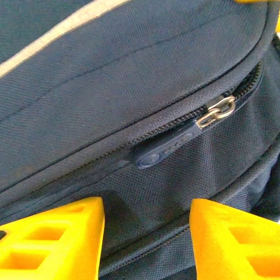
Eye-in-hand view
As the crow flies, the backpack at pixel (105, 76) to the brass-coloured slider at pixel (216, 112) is 4 centimeters.
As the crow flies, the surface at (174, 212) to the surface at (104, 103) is 6 centimeters.
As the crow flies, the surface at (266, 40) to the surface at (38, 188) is 10 centimeters.
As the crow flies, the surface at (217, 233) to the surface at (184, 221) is 3 centimeters.
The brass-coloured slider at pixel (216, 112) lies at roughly 9 centimeters from the camera.
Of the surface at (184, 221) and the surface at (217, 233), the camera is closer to the surface at (217, 233).
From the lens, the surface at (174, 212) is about 10 centimeters away.
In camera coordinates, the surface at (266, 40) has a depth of 8 centimeters.
